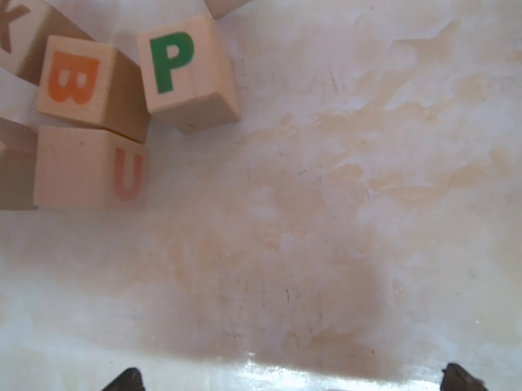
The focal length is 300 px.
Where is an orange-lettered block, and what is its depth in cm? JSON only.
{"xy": [92, 169], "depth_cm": 11.2}
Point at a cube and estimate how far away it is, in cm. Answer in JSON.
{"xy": [185, 61], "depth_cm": 10.9}
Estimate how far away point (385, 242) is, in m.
0.129
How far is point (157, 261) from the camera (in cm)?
14.0
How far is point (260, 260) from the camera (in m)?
0.135
